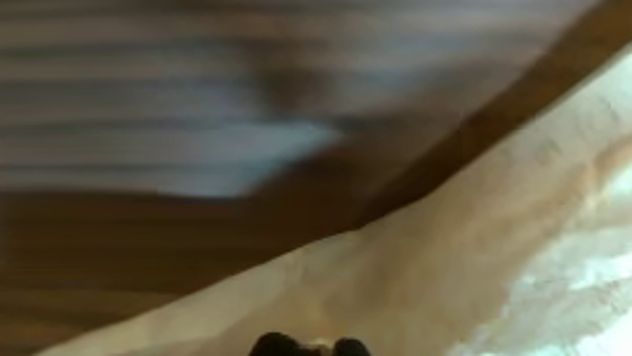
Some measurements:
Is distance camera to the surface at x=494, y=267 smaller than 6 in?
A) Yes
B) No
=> A
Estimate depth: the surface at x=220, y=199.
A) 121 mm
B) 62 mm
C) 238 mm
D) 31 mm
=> A
